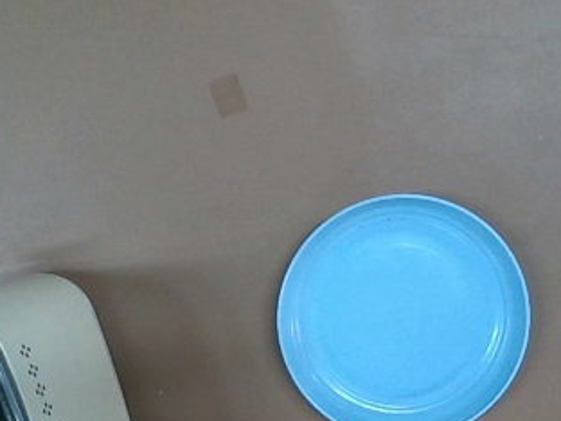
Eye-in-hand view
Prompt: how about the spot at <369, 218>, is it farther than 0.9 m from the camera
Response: No.

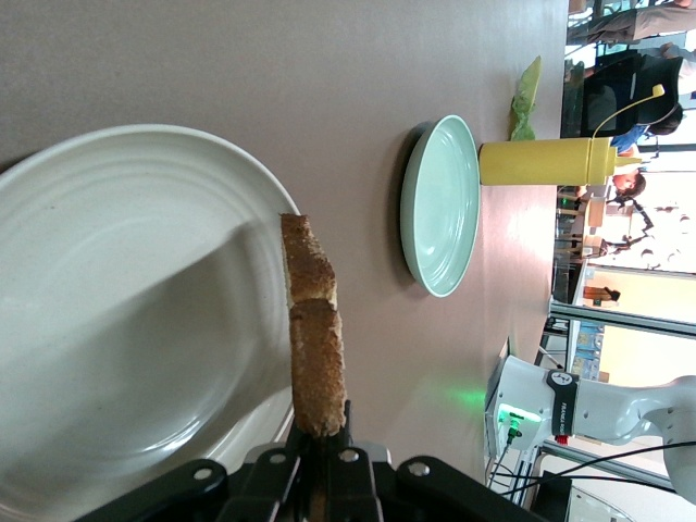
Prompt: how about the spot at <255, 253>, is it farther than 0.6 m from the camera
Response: No.

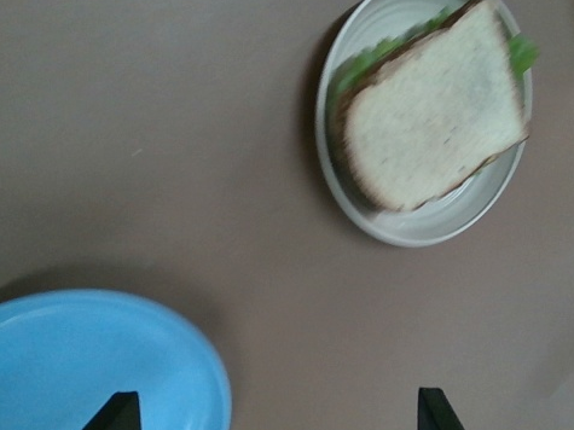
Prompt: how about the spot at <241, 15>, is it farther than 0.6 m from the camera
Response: No.

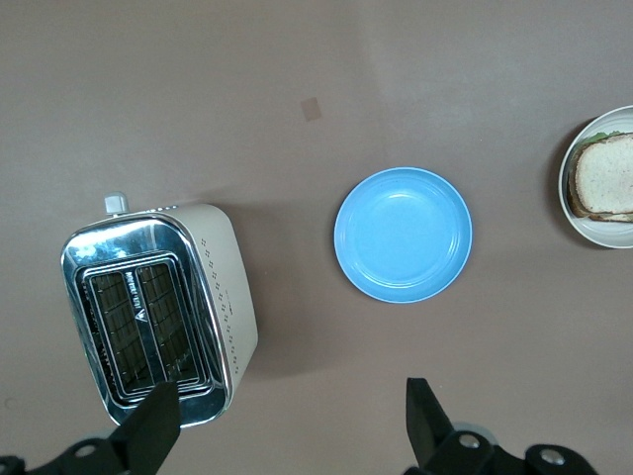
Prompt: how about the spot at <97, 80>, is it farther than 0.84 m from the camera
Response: No.

